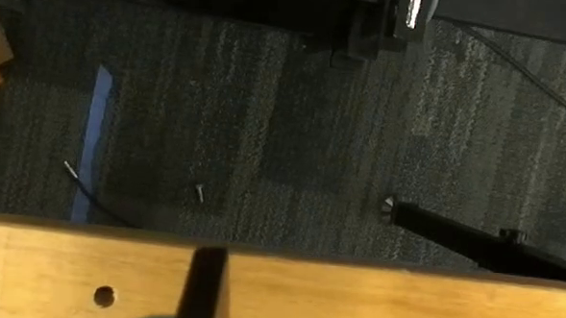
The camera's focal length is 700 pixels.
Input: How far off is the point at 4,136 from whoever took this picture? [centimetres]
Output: 120.0 centimetres.
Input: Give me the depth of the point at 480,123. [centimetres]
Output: 136.3 centimetres.
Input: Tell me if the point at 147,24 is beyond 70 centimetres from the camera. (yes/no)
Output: Yes.
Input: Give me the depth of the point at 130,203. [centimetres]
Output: 125.2 centimetres.
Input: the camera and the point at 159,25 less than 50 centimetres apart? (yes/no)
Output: No.
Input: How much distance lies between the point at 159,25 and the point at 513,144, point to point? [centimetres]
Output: 71.2 centimetres.
